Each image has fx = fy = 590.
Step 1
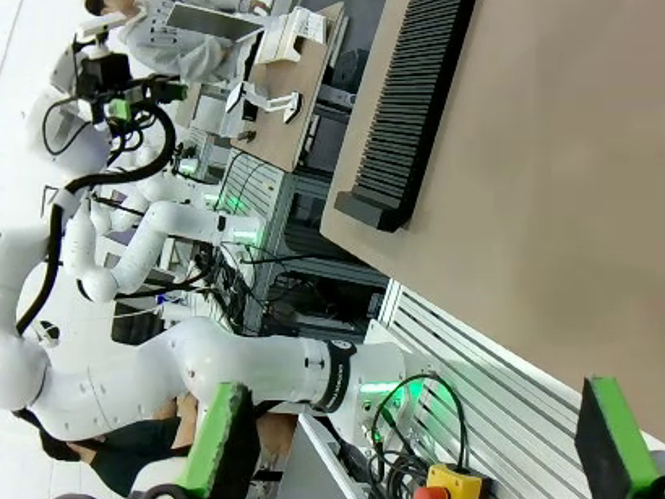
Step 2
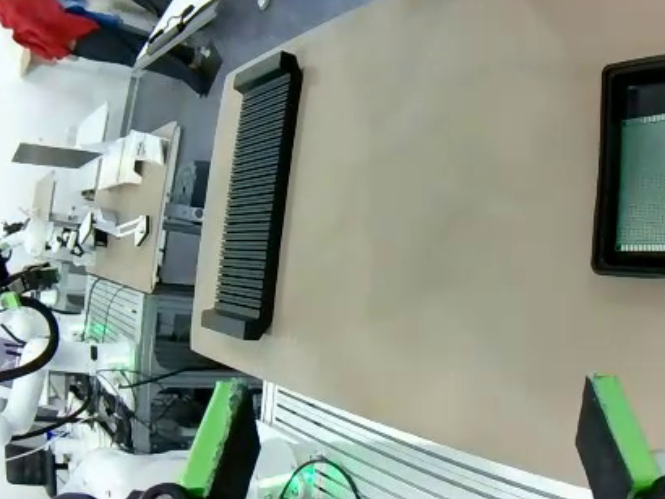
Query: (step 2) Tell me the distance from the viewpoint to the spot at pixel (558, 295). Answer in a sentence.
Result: I'd say 520 mm.
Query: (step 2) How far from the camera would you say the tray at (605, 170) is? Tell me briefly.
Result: Roughly 463 mm from the viewpoint.
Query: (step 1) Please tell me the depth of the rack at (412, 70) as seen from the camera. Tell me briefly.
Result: Roughly 873 mm from the viewpoint.
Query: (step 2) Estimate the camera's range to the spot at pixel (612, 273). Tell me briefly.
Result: Depth: 448 mm.
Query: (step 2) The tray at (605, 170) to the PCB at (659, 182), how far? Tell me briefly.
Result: About 49 mm, straight-line.
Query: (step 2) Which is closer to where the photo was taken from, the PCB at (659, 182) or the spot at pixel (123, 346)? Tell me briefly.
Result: The PCB at (659, 182), I think.
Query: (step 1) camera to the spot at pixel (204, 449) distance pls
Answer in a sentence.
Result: The spot at pixel (204, 449) sits about 114 mm away.
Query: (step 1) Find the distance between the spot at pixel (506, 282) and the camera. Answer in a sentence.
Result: It's about 617 mm away.
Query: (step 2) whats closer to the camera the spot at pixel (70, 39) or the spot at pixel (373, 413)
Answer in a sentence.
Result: The nearer one is the spot at pixel (373, 413).
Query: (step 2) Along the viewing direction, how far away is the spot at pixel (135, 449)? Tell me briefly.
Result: Maybe 1963 mm.
